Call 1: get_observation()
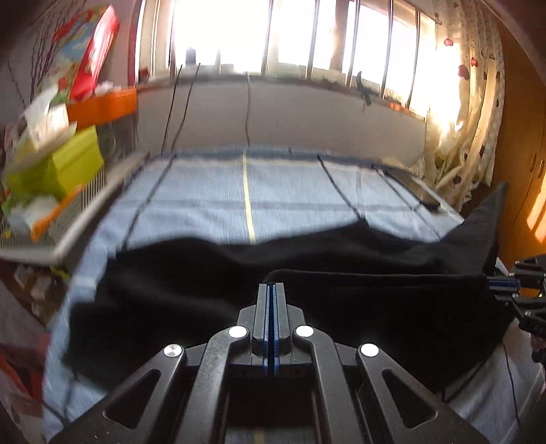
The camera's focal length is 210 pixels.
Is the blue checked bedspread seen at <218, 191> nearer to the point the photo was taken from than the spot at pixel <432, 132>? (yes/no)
yes
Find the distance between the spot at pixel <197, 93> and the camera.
roughly 49.0 cm
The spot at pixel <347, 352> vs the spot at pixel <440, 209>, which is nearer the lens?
the spot at pixel <347, 352>
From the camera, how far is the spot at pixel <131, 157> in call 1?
roughly 49.7 cm
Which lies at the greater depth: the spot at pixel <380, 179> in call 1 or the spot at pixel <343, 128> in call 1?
the spot at pixel <343, 128> in call 1
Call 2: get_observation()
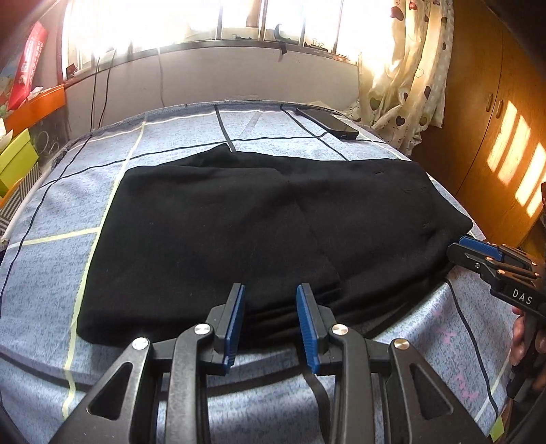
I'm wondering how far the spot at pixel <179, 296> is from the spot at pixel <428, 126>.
roughly 112.4 cm
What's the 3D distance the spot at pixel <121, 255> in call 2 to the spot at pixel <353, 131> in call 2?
roughly 44.1 cm
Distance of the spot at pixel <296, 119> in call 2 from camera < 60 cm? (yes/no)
yes
